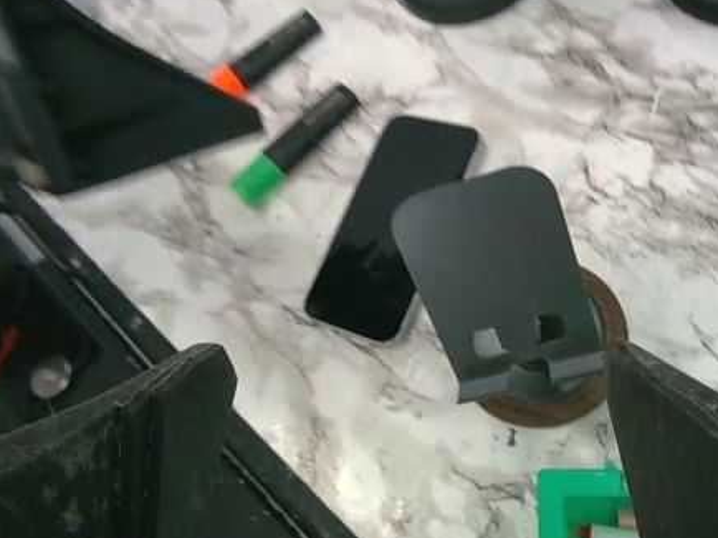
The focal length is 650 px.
> Would cropping away the left half of this picture keep the part of the stand near 502,272 in view?
yes
> When the gripper slides sideways to push the orange marker near 262,50, which side of the gripper trails, right or left, from the camera's view?
right
> If the gripper moves right in the camera's view, relative to the orange marker near 262,50 is it heading away from it or toward it?
away from it
